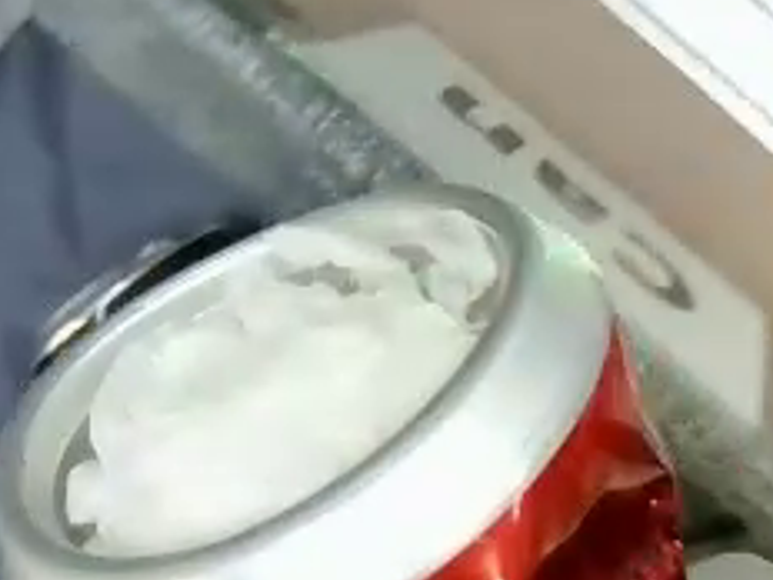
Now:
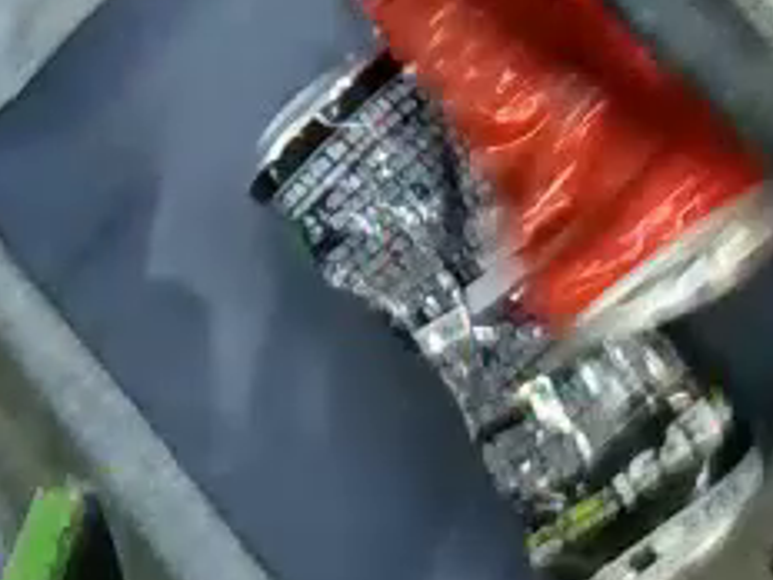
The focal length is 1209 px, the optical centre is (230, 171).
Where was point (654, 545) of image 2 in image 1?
out of view
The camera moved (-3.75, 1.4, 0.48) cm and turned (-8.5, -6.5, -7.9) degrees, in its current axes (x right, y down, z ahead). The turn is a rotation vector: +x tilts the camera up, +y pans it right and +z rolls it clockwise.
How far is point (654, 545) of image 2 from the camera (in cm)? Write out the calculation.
Match in image 1: out of view, so can't triangulate
Depth ≈ 23.0 cm
